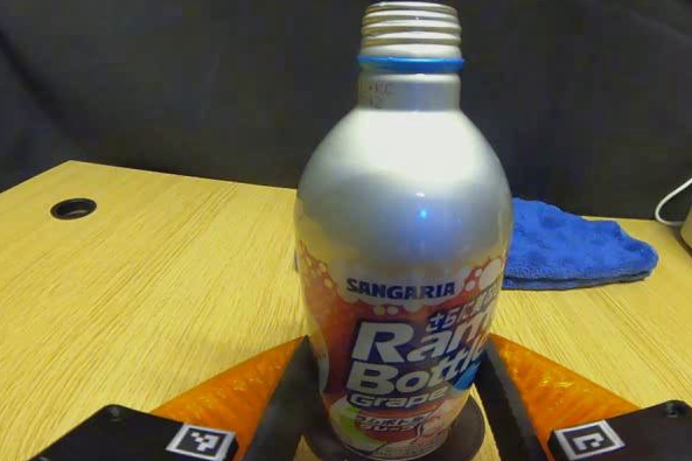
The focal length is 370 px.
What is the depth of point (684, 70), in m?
0.34
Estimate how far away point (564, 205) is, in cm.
42.9
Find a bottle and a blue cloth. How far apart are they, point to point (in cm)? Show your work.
Bottle: pixel (405, 196), depth ≈ 7.9 cm
Blue cloth: pixel (571, 252), depth ≈ 28.0 cm
Gap in the image plane ≈ 16.2 cm
Depth gap = 28.0 − 7.9 = 20.1 cm
Total distance = √(gap in the image plane² + depth gap²) = √(16.2² + 20.1²) = 25.8 cm
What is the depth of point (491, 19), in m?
0.32
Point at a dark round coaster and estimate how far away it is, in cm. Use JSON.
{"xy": [322, 441], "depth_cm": 12.1}
